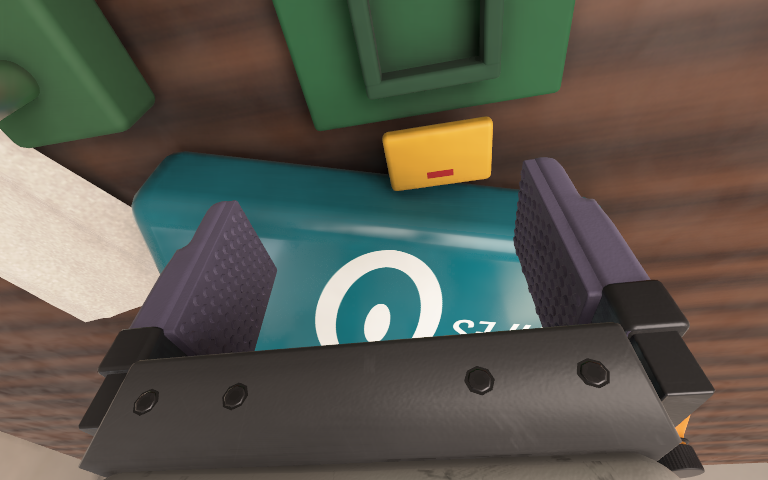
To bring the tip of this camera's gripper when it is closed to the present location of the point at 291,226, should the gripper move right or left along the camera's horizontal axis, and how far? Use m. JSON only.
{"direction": "left", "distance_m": 0.047}

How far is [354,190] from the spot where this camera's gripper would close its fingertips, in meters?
0.078

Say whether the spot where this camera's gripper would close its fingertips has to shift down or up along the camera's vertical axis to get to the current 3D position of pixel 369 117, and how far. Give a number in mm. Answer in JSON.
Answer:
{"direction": "up", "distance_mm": 59}

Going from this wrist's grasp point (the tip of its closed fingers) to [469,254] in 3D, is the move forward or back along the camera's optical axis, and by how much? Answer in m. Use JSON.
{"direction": "forward", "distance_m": 0.068}

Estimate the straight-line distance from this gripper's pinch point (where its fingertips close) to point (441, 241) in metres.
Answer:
0.071

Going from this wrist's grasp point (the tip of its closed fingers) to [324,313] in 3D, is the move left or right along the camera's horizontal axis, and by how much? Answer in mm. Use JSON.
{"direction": "left", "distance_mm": 39}

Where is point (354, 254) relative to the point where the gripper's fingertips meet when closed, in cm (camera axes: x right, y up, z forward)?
(-1.6, -1.4, 6.7)

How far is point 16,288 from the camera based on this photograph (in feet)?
1.047

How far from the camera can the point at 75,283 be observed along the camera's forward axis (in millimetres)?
310

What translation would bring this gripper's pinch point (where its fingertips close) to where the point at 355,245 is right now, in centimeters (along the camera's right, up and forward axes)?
(-1.5, -0.9, 6.2)

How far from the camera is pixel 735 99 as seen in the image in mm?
197

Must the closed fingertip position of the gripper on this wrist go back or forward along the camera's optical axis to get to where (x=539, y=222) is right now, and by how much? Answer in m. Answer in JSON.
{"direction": "back", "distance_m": 0.029}

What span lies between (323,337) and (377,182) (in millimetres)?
122

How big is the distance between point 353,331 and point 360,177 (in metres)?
0.110

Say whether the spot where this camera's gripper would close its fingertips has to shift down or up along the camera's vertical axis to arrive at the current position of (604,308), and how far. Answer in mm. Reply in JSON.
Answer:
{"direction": "down", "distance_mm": 21}

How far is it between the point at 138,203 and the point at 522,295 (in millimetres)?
220

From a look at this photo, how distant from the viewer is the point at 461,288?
0.220 m

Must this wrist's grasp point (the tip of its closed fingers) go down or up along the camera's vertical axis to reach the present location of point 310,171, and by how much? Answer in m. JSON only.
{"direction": "up", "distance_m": 0.034}

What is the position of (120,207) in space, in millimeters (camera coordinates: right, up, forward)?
(-180, 22, 246)

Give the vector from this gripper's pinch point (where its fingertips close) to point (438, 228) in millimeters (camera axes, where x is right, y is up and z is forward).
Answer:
(30, 0, 63)
